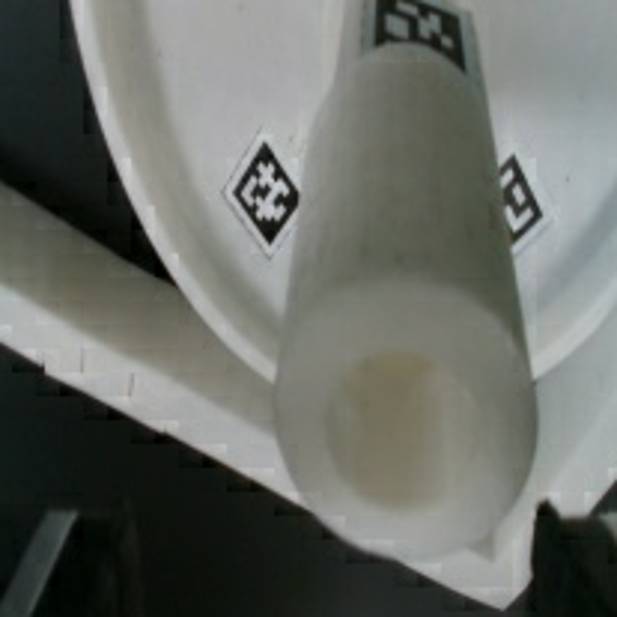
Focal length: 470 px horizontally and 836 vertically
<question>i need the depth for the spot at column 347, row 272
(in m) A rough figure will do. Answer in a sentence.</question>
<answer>It's 0.07m away.</answer>
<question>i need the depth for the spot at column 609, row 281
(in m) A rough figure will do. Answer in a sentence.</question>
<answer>It's 0.17m away.</answer>
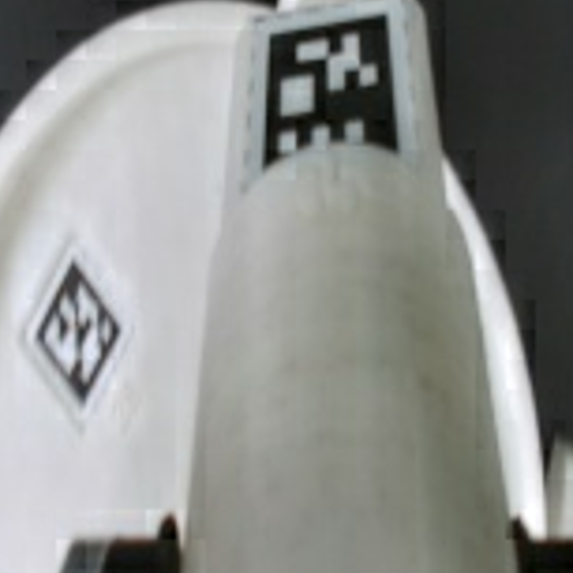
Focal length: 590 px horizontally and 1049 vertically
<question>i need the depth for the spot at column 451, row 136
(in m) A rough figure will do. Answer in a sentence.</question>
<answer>It's 0.19m away.</answer>
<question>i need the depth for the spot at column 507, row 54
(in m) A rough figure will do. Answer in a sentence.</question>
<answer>It's 0.19m away.</answer>
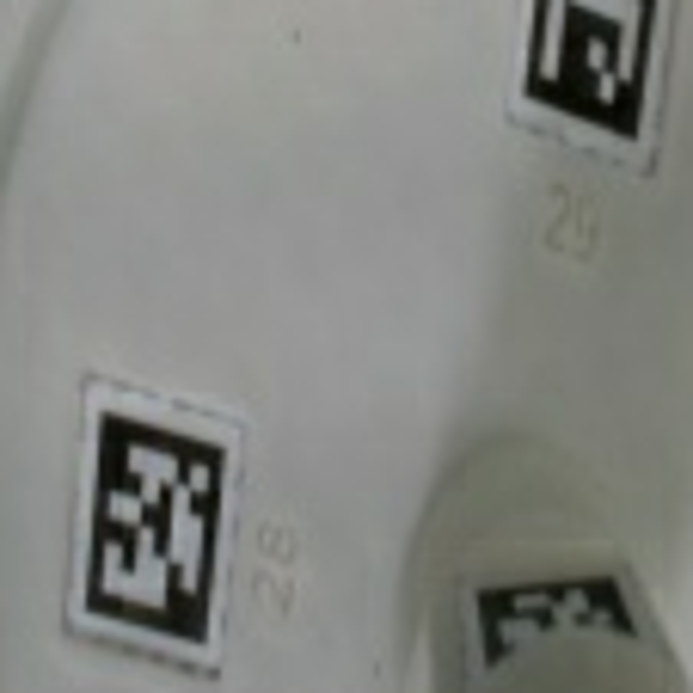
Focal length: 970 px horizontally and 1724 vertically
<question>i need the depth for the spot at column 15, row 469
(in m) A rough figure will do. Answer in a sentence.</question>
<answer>It's 0.17m away.</answer>
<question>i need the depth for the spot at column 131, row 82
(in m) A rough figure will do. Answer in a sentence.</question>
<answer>It's 0.16m away.</answer>
